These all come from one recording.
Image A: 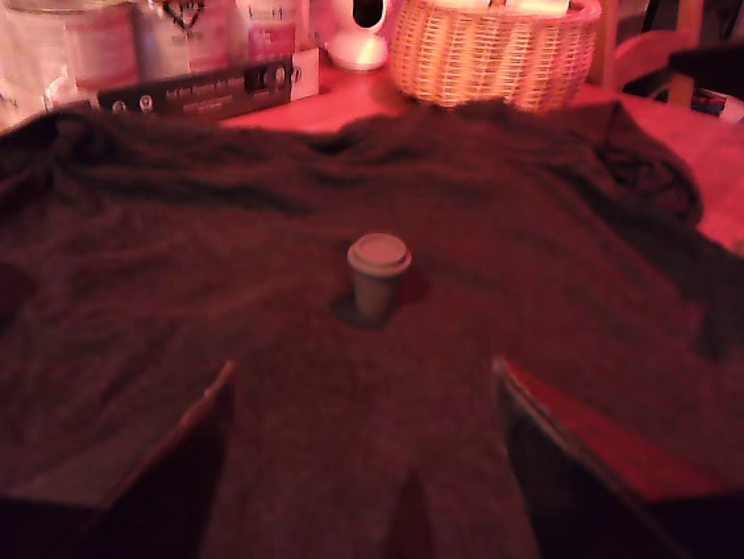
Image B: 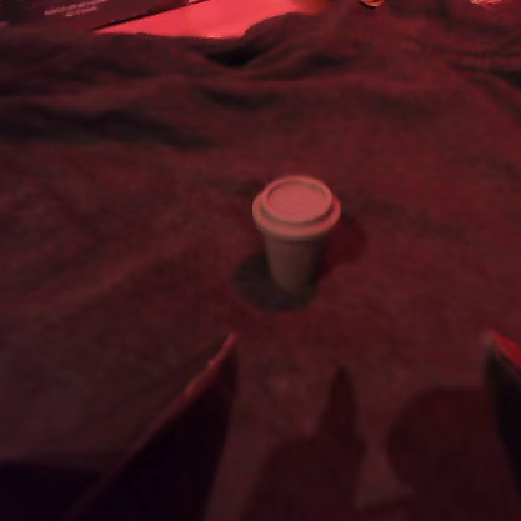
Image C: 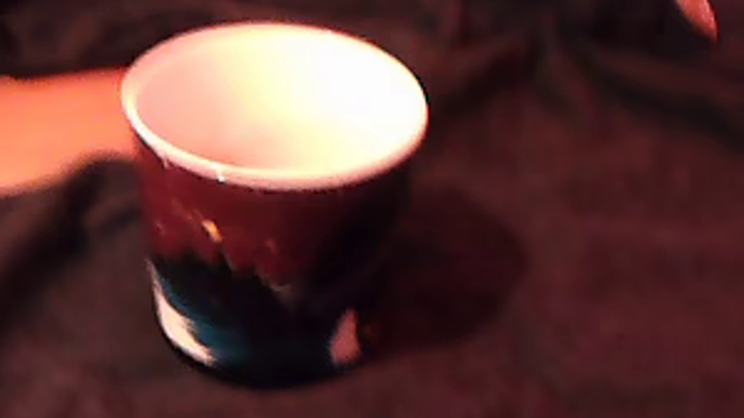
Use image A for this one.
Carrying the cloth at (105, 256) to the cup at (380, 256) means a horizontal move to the right in the frame.
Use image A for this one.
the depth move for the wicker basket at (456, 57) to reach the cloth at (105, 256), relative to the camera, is closer
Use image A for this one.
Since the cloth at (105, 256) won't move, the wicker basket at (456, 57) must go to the left in the image to meet it.
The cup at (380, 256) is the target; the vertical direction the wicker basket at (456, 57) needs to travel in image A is down.
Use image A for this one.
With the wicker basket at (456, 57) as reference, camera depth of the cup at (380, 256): closer.
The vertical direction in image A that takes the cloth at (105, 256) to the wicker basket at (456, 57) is up.
